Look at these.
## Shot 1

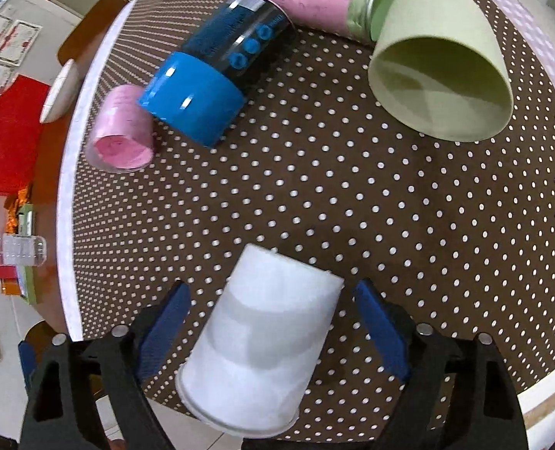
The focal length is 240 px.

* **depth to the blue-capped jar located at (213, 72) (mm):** 114
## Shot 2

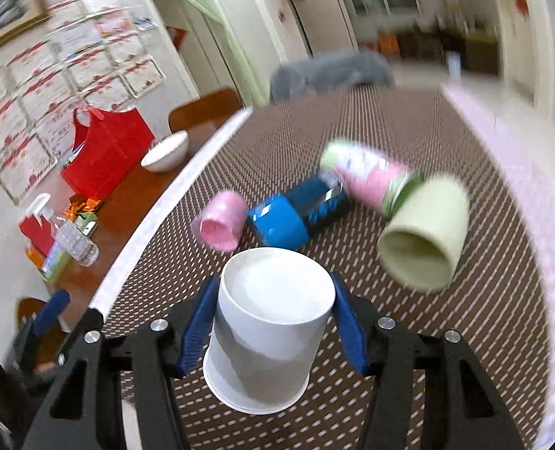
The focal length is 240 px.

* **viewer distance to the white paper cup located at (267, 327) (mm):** 86
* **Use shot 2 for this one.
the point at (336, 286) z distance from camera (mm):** 107
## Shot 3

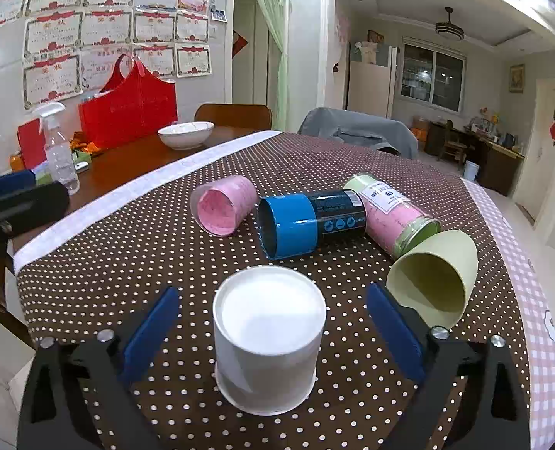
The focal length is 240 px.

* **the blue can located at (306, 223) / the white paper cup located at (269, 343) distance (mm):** 149
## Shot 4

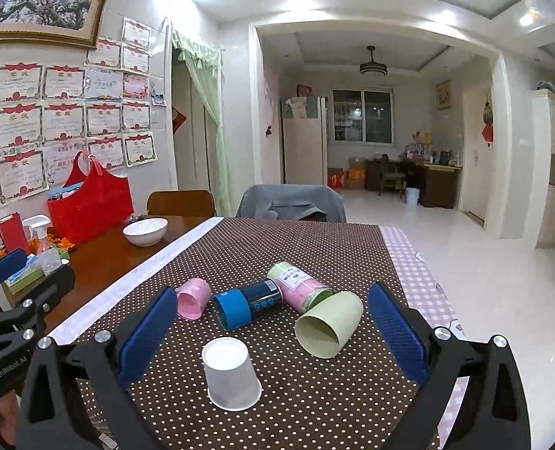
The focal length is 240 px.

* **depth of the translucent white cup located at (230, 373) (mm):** 217
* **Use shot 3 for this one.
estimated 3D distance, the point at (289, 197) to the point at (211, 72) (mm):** 1430
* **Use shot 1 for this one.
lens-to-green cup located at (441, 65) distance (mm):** 110
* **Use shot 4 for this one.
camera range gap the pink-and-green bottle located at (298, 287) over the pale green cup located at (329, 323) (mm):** 110
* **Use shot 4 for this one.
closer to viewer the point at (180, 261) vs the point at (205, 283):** point at (205, 283)
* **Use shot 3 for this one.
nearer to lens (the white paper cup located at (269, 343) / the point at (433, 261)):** white paper cup located at (269, 343)
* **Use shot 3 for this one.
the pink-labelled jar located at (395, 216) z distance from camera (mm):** 237
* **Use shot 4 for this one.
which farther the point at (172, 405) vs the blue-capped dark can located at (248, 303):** blue-capped dark can located at (248, 303)
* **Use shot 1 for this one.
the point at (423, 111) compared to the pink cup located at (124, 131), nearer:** point at (423, 111)
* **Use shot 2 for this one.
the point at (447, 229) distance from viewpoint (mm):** 158
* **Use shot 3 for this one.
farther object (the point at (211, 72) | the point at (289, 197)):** point at (211, 72)
